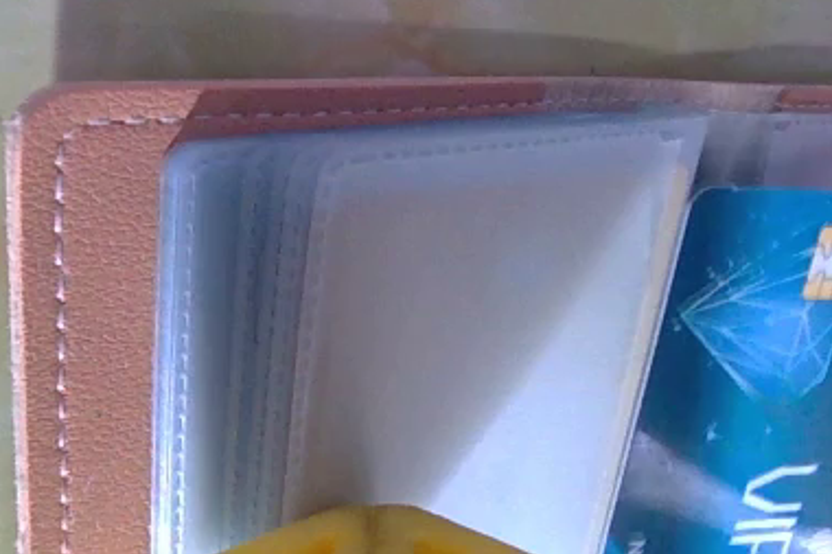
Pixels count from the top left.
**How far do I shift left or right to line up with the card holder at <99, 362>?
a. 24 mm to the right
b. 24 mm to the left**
b

